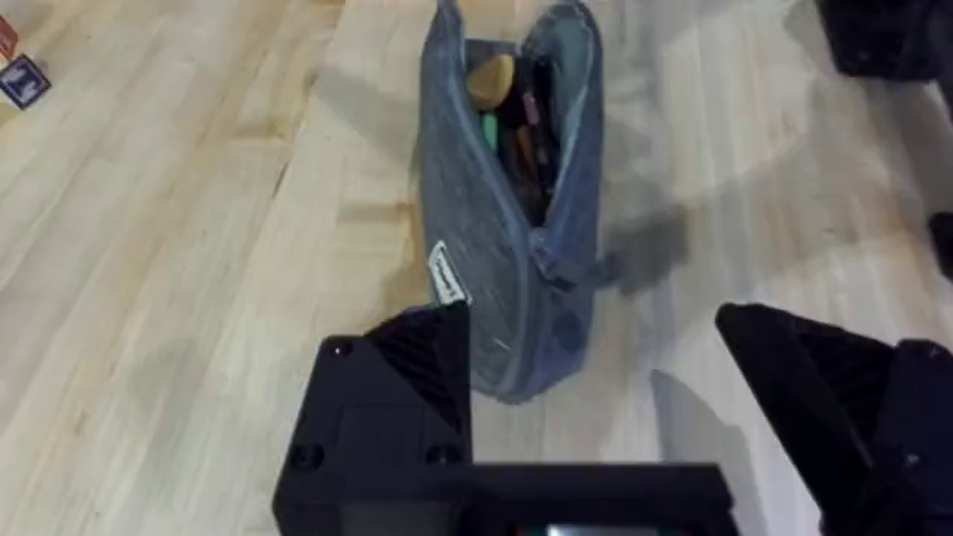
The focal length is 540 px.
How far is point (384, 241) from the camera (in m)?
0.331
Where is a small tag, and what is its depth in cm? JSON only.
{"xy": [448, 277], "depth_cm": 26.3}
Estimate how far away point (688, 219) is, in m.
0.337
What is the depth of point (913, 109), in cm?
37.9
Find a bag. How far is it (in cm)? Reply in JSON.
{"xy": [508, 265], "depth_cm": 22.7}
